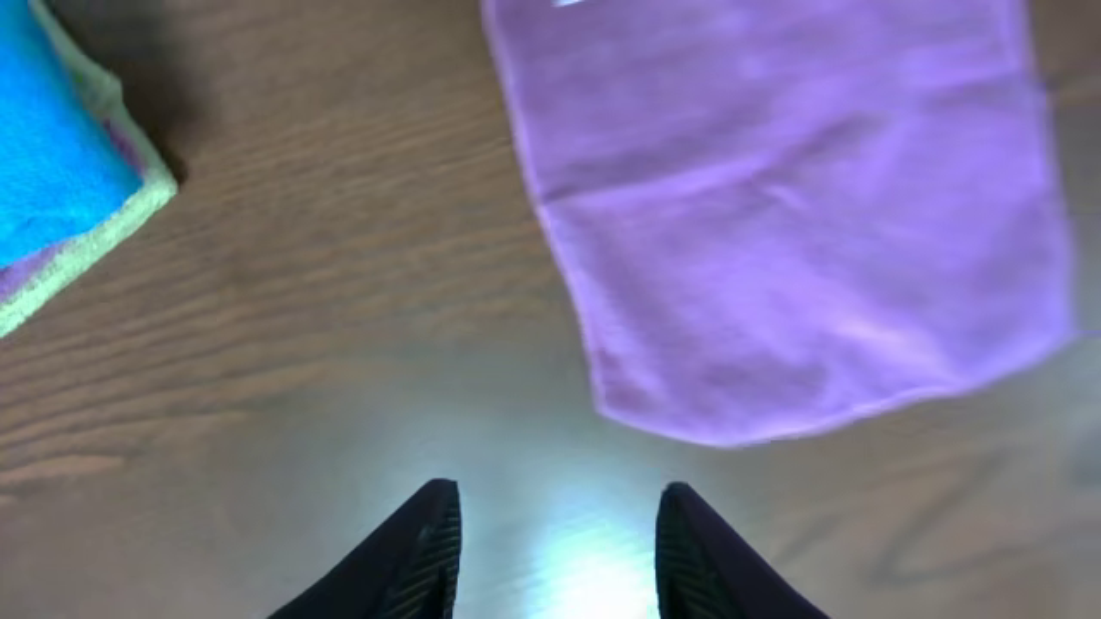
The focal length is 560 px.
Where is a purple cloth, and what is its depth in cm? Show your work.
Pixel: (785, 155)
Edges: (547, 234), (1049, 148)
Apparent span = √((1049 - 547)² + (234 - 148)²) = 509 px
Actual span ≈ 30.0 cm
Distance from the camera = focal length × actual span / apparent span = 560 × 30.0 / 509 = 33.0 cm
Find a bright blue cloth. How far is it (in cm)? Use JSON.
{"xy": [71, 179], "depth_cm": 21.3}
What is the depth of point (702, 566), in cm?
6.8
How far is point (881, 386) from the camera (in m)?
0.33
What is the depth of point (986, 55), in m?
0.32
